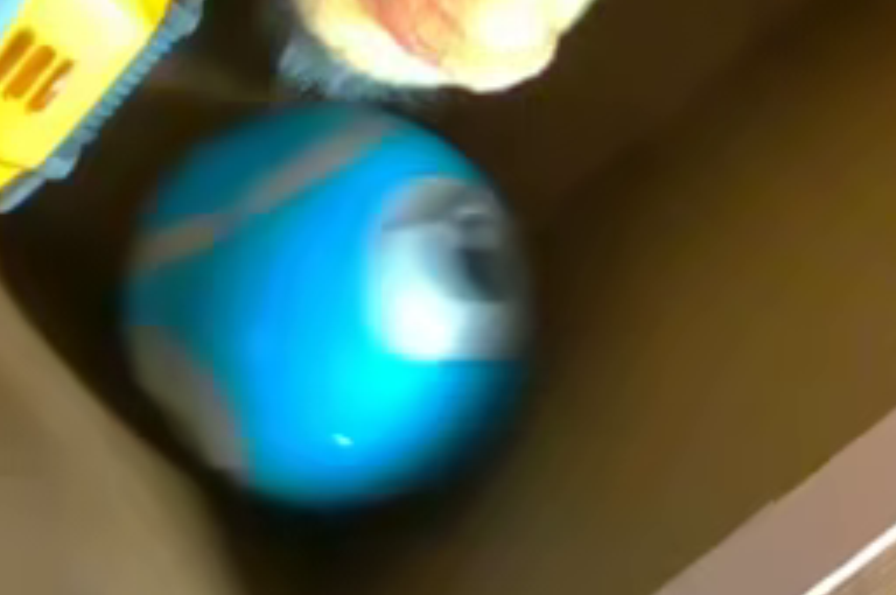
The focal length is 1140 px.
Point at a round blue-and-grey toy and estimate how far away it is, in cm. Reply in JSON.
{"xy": [323, 285], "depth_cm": 15.7}
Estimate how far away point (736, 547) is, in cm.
13.3
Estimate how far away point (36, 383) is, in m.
0.16
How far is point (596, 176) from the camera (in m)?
0.21
